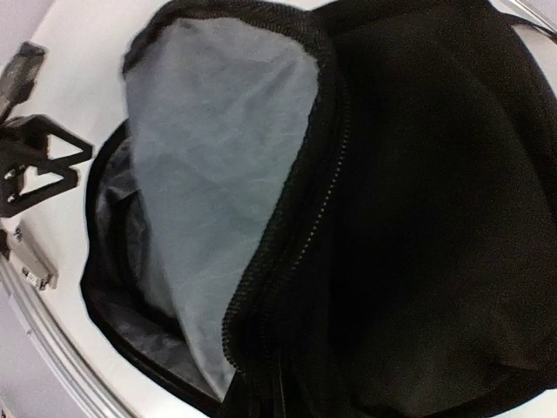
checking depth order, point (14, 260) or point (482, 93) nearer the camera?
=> That's point (482, 93).
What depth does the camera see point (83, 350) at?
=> About 35.5 centimetres from the camera.
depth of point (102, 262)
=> Point (102, 262) sits about 27.5 centimetres away.
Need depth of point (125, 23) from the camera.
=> Approximately 34.1 centimetres.
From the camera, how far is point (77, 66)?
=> I'd estimate 36.8 centimetres.
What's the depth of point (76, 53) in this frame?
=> The depth is 37.1 centimetres.
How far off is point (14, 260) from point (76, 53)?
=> Approximately 34.4 centimetres.
